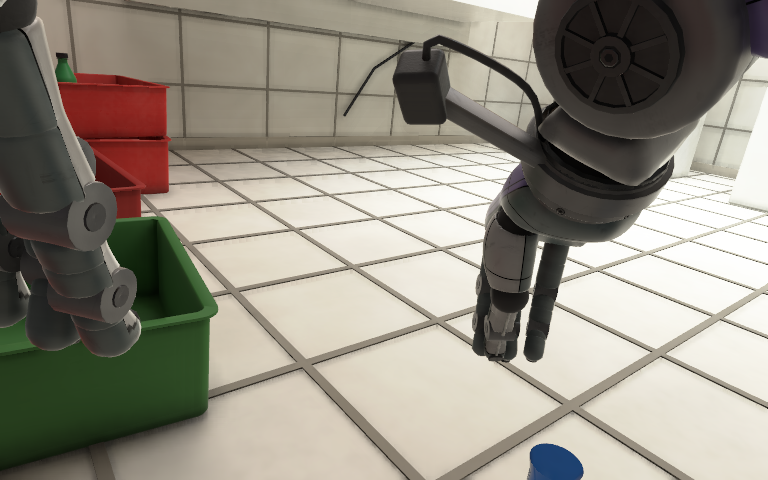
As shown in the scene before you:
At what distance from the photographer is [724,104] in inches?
124.38

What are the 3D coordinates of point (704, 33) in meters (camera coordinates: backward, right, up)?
(-0.135, 0.089, 0.057)

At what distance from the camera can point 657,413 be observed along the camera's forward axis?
764 millimetres

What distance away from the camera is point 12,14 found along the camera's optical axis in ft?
0.261

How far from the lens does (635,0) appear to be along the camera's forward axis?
0.141 metres

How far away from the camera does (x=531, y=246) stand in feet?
0.894

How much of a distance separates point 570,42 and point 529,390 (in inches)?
28.26

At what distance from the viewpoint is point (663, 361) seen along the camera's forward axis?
0.914 m

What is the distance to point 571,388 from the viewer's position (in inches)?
31.70

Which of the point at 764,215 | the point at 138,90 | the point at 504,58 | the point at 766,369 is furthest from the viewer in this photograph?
the point at 504,58

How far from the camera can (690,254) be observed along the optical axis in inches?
61.09

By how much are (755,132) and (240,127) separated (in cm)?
245.3

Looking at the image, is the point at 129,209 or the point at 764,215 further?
the point at 764,215

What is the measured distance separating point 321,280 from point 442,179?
1292 mm

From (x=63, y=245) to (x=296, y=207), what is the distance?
1542mm

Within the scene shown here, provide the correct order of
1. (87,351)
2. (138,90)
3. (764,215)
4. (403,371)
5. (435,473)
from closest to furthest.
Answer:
(87,351)
(435,473)
(403,371)
(138,90)
(764,215)

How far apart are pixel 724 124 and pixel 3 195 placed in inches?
153.66

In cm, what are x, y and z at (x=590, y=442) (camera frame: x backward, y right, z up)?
(-68.7, 29.0, -28.5)

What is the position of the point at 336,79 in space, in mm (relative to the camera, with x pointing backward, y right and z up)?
(-2731, -265, 896)

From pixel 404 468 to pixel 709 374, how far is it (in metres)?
0.632

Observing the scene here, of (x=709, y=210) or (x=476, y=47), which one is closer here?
(x=709, y=210)

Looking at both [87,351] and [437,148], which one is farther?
[437,148]

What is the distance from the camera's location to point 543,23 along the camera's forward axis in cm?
16.9
